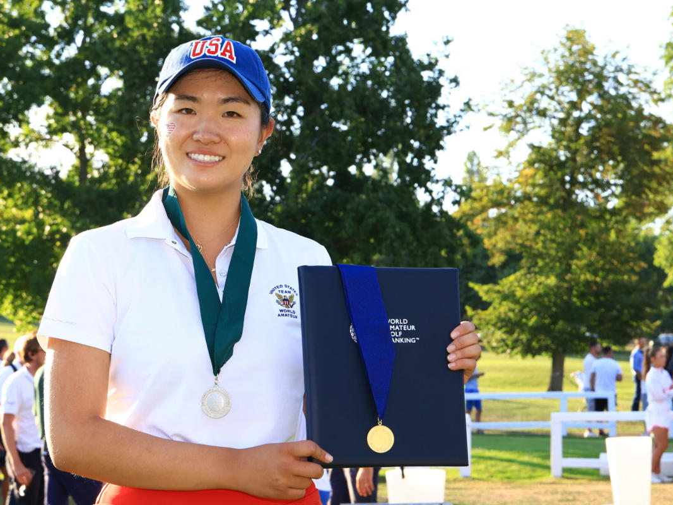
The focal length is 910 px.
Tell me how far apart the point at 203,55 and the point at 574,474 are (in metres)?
14.1

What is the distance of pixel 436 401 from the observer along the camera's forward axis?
2.26 m

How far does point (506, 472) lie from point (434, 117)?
43.1ft

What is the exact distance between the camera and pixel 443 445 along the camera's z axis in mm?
2237

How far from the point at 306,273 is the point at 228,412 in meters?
0.38

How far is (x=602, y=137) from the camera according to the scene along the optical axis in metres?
37.0

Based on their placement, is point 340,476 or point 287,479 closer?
point 287,479

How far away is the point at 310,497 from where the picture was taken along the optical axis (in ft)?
7.29

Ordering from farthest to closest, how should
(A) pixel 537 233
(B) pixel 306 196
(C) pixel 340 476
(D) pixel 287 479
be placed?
(A) pixel 537 233
(B) pixel 306 196
(C) pixel 340 476
(D) pixel 287 479

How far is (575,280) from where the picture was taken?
122ft

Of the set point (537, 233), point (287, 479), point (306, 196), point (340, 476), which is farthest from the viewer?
point (537, 233)

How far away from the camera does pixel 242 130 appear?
7.57 feet

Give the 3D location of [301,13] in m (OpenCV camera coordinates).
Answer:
(-1.00, -6.74, 25.64)

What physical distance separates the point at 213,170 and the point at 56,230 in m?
26.3

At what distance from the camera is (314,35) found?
24.4m

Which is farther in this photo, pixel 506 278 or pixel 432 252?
pixel 506 278

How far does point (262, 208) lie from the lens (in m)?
23.8

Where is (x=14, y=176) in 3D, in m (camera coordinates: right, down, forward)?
(-9.21, -2.17, 25.94)

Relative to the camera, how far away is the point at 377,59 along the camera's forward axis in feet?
82.8

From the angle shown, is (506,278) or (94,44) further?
(506,278)

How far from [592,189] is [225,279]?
3785 cm

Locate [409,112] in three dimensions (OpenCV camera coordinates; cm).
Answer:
(202, -387, 2504)

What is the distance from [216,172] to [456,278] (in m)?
0.67
